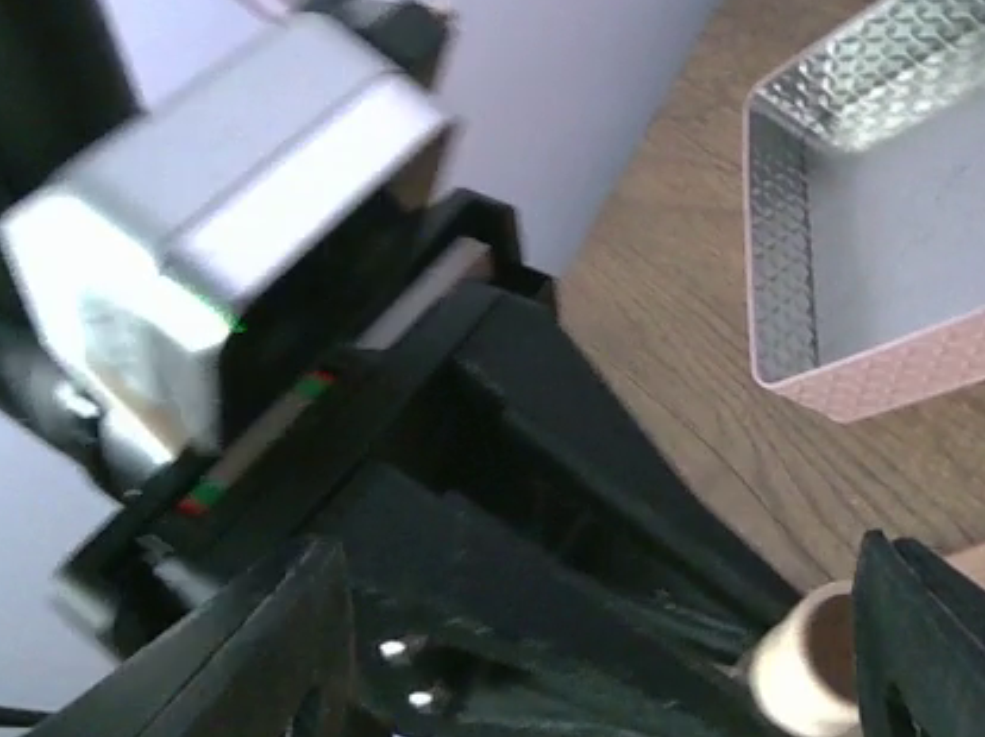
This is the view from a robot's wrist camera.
Measured sideways from the fingers, the position of the small metal tray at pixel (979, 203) is 164 mm to the right.
The along-axis distance from the fingertips to the small metal tray works out to 301 mm.
